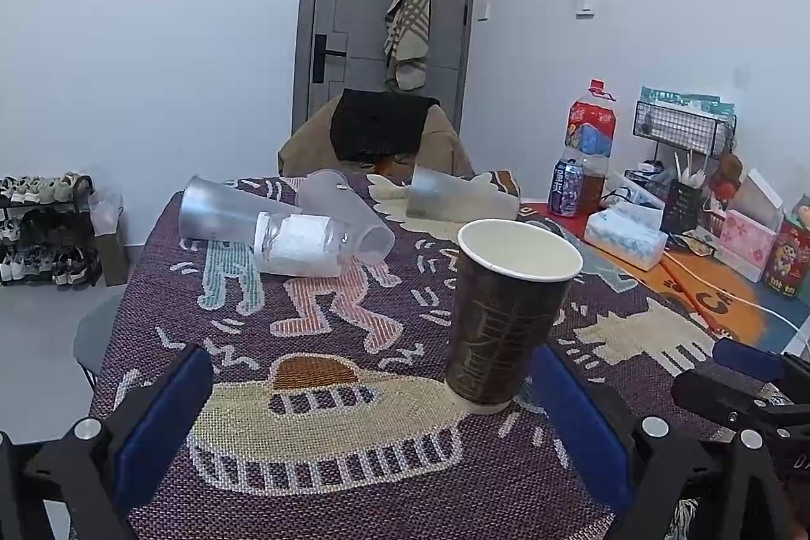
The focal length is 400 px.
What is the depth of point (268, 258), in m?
0.426
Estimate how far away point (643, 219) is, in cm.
56.5
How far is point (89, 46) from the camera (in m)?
1.361
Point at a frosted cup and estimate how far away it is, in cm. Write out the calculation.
Location: (214, 211)
Edge pixels: (229, 241), (245, 191)
Apparent span = sqrt((245 - 229)^2 + (241 - 191)^2) = 52 px
Physical span: about 6.7 cm
Distance = focal length * physical span / apparent span = 400 * 6.7 / 52 = 51.5 cm
